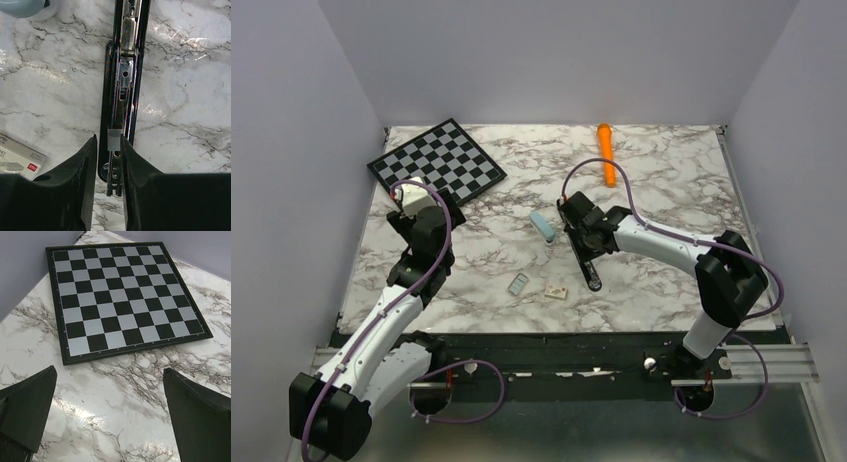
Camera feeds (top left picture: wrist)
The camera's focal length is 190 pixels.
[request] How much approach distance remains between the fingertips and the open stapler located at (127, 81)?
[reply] 1.3 in
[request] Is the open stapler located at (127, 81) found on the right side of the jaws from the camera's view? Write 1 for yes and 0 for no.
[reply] 1
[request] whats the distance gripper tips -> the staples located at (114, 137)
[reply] 0.6 in
